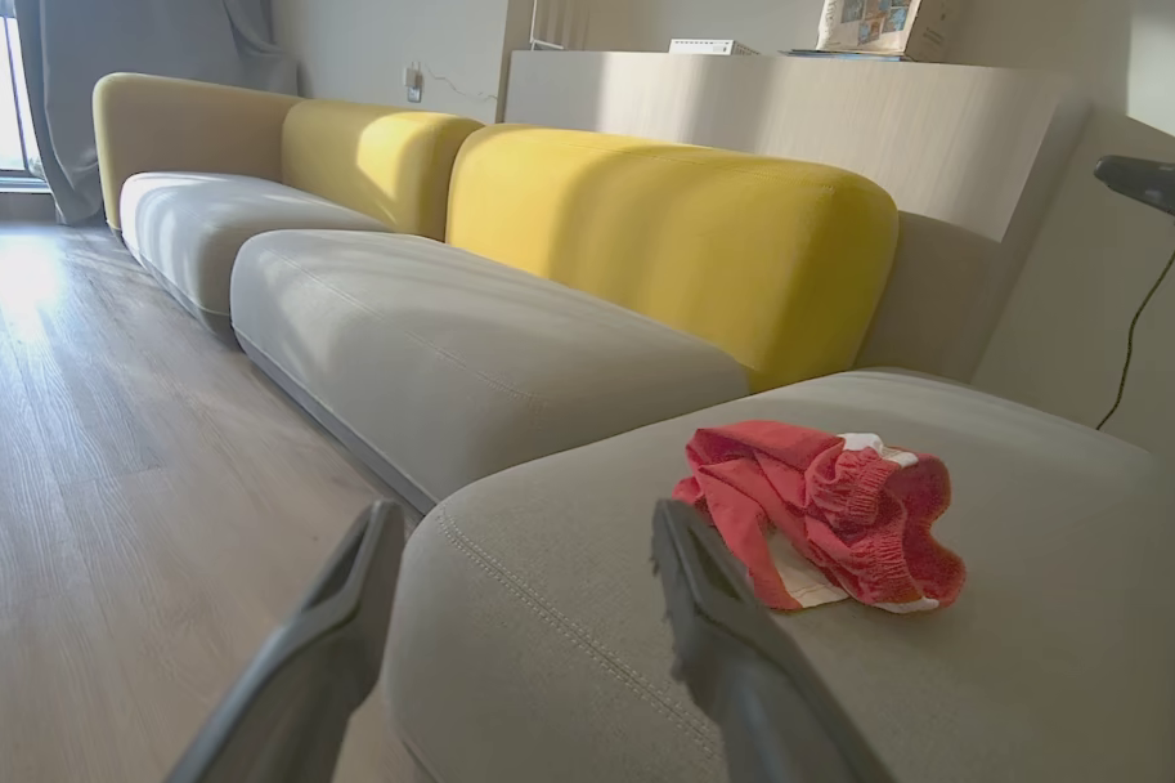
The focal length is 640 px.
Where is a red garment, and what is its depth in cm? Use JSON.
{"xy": [819, 514], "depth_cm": 45.0}
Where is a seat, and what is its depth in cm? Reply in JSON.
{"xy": [601, 694], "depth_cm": 40.7}
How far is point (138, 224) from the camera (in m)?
2.041
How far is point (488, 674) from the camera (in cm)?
47.2
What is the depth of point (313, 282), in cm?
122.6
